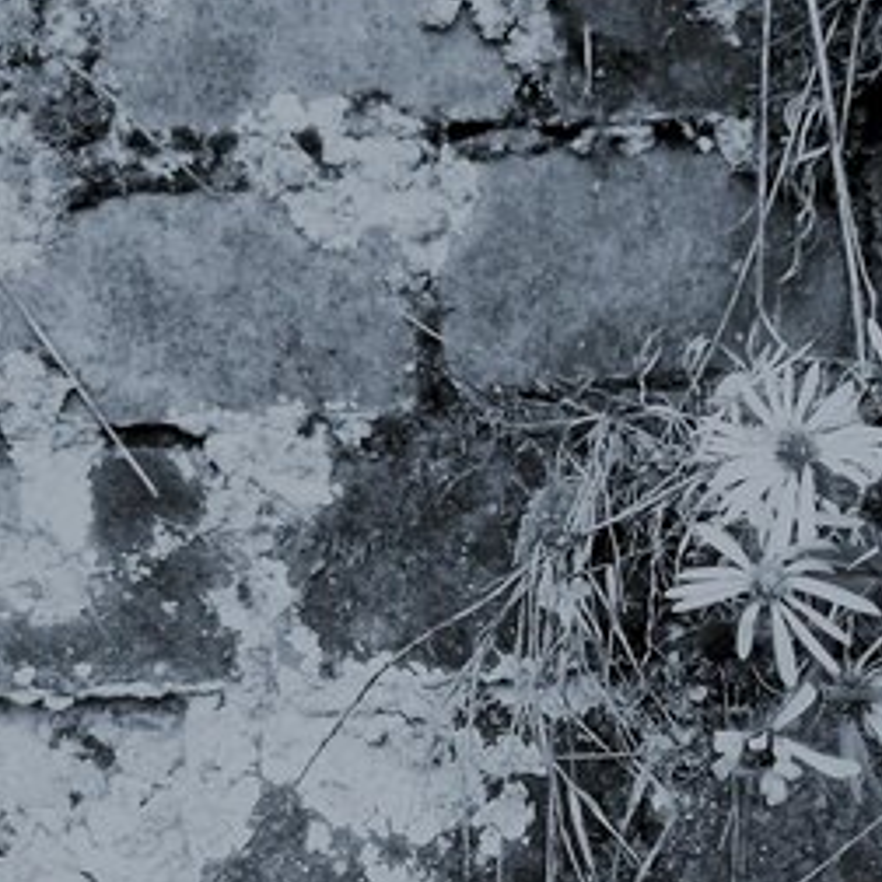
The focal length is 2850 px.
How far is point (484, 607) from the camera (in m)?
0.796
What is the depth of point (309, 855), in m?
0.796
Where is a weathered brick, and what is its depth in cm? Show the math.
Pixel: (295, 47)
Edges: (103, 50), (495, 47)
Size in the image = sqrt((495 - 103)**2 + (50 - 47)**2) = 392 px
Physical size ~ 10.9 cm
Distance = focal length * physical size / size in the image = 2850 * 10.9 / 392 = 79.2 cm
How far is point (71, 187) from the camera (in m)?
0.790
